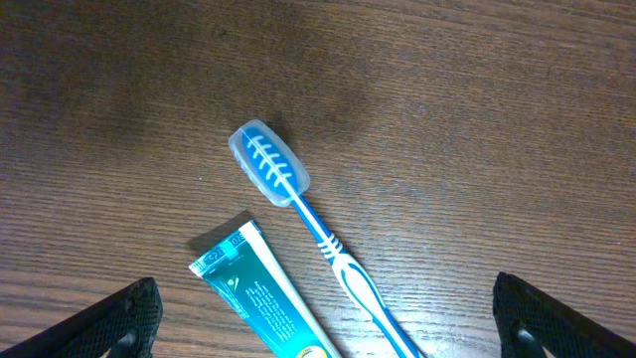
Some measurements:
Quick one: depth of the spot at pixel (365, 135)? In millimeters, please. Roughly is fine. 152 mm
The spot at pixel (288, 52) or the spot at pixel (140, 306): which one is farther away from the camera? the spot at pixel (288, 52)
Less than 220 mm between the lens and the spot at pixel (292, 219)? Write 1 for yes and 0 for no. 1
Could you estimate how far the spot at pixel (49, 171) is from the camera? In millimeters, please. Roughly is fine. 140 mm
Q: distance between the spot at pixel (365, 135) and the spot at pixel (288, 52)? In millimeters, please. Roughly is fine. 51 mm
